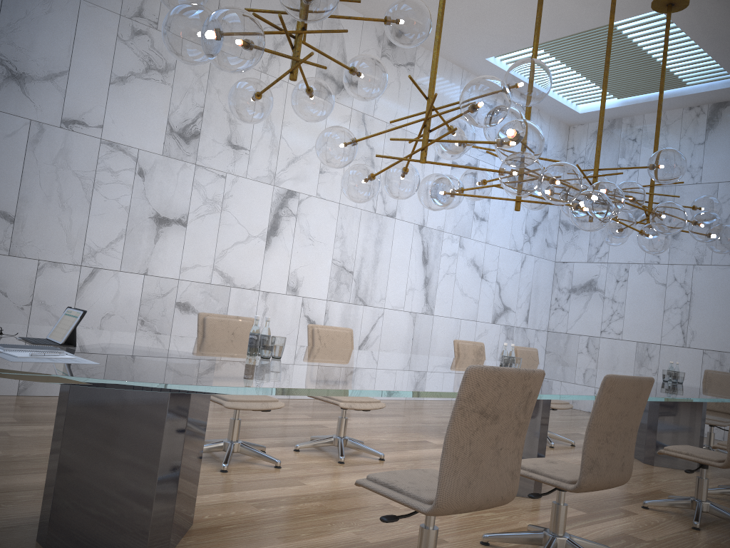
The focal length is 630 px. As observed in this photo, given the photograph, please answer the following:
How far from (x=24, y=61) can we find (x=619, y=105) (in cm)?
858

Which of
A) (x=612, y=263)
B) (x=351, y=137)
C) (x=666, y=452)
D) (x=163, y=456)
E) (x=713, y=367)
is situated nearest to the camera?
(x=163, y=456)

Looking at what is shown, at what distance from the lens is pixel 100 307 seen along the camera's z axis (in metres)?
6.20

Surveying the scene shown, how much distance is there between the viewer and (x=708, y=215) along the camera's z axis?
552 centimetres

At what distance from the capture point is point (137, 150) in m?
6.39

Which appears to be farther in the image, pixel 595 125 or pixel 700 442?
pixel 595 125

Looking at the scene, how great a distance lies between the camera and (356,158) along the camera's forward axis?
325 inches

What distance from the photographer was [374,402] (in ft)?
16.6

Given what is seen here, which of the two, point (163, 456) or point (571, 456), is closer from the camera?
point (163, 456)

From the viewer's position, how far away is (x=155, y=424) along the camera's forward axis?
104 inches

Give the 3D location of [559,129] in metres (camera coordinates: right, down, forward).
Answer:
(3.49, -2.58, 11.31)

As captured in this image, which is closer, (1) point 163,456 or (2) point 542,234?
(1) point 163,456

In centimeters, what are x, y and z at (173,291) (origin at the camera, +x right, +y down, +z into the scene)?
(-203, 18, 669)

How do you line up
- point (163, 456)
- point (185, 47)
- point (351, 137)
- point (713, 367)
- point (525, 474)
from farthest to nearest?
point (713, 367) → point (351, 137) → point (525, 474) → point (185, 47) → point (163, 456)

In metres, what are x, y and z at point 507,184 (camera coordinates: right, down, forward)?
(0.91, -0.57, 4.03)

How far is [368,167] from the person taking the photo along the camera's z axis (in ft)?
14.7

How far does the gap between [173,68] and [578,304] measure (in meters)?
7.60

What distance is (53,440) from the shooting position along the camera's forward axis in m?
2.69

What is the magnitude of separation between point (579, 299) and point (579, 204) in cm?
712

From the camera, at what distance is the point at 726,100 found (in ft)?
31.1

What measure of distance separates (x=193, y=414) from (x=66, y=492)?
0.58m

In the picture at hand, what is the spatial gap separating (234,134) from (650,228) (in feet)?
14.5

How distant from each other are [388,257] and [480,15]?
3301 mm
